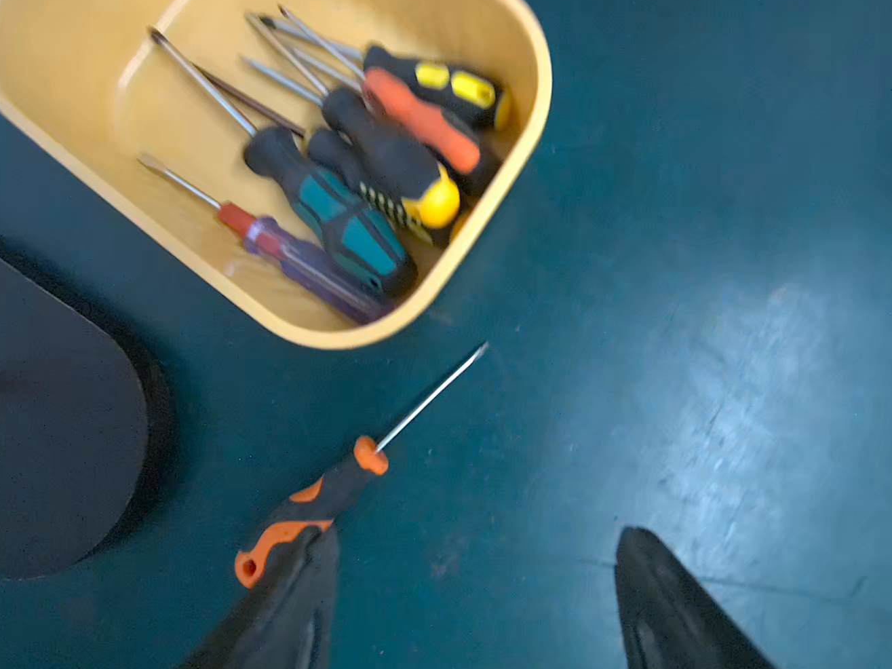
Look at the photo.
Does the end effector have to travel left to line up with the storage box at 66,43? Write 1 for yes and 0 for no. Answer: 1
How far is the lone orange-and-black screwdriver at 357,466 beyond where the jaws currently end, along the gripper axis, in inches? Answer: That'd be 3.8 inches.
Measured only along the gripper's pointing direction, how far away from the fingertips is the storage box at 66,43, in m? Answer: Roughly 0.200 metres.
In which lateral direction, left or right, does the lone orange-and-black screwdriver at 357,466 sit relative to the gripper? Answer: Left, I think.
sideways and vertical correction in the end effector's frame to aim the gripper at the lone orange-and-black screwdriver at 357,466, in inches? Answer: Move 2.3 inches to the left and 2.9 inches down.
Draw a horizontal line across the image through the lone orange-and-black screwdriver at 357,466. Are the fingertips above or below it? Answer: The fingertips appear below the lone orange-and-black screwdriver at 357,466 in the image.
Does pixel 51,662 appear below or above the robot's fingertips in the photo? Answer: In the photo, pixel 51,662 is below the robot's fingertips.
